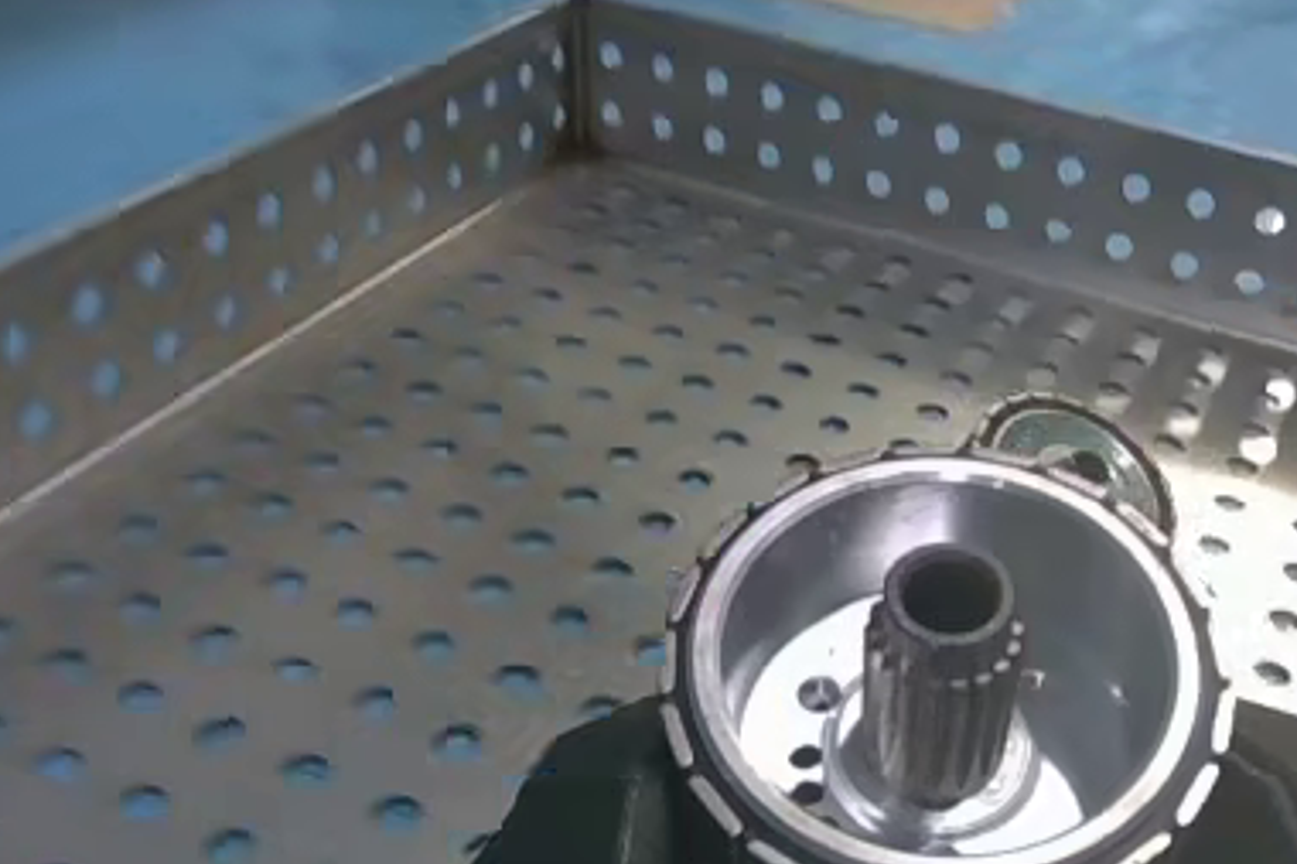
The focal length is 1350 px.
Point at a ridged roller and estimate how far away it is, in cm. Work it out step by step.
Location: (950, 729)
Opposite edges: (935, 811), (946, 545)
Apparent span = √((946 - 935)² + (811 - 545)²) = 266 px
Actual span ≈ 1.8 cm
Depth = focal length × actual span / apparent span = 1350 × 1.8 / 266 = 9.1 cm
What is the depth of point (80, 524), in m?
0.219
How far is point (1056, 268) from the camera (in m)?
0.302
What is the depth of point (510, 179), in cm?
31.5
